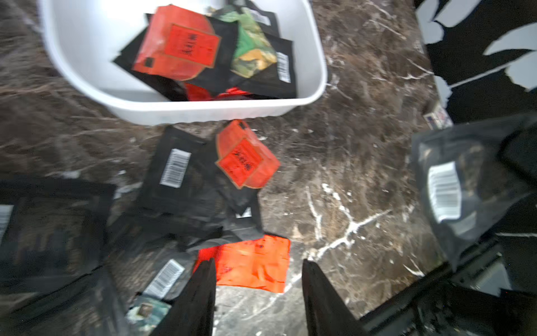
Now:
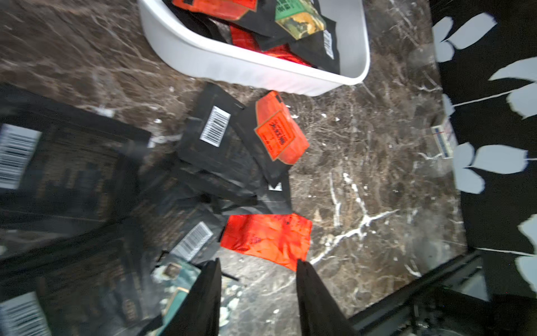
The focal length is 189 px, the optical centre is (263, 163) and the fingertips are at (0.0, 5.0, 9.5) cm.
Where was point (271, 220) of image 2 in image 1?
[242, 247]
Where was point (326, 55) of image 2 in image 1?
[280, 80]
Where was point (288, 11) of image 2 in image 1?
[238, 51]
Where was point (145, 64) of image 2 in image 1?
[104, 122]
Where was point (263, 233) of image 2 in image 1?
[234, 262]
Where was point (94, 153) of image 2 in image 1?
[62, 215]
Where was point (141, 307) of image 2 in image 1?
out of view
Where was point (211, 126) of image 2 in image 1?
[170, 169]
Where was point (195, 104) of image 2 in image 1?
[156, 148]
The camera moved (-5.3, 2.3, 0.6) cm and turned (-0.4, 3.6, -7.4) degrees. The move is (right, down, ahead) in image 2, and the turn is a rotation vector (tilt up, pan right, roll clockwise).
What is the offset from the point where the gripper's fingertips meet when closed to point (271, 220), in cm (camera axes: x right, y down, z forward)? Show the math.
Match in image 1: (242, 247)
Lens distortion: small
Without the rotation = (242, 247) rotated by (0.4, -3.6, 7.4) degrees = (219, 242)
Disparity in x = 219 - 271 = -52 px
Pixels from centre = 219 - 263 = -44 px
Depth = (focal length * move right - pixels from centre * move ahead) / disparity = (189 * (-5.3) - (-44) * 0.6) / (-52) = (-1001.7 - (-26.4)) / (-52) = -975.3 / (-52) = 18.8 cm
Right of the camera: about 0.8 cm
Down from the camera: about 5.4 cm
From the fingertips = (right, down, depth) - fingertips = (0.8, 5.4, 18.8) - (0.0, 5.0, 9.5) = (0.8, 0.4, 9.3) cm
Is that point where the fingertips would close? no
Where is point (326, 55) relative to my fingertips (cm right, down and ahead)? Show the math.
Match in image 1: (280, 80)
Lens distortion: small
Without the rotation = (280, 80) rotated by (0.4, -3.6, 7.4) degrees = (279, 81)
Disparity in x = 279 - 326 = -47 px
Pixels from centre = 279 - 263 = 16 px
Depth = (focal length * move right - pixels from centre * move ahead) / disparity = (189 * (-5.3) - 16 * 0.6) / (-47) = (-1001.7 - 9.6) / (-47) = -1011.3 / (-47) = 21.5 cm
Right of the camera: about 7.2 cm
Down from the camera: about -11.5 cm
From the fingertips = (right, down, depth) - fingertips = (7.2, -11.5, 21.5) - (0.0, 5.0, 9.5) = (7.2, -16.5, 12.0) cm
Is that point where the fingertips would close? no
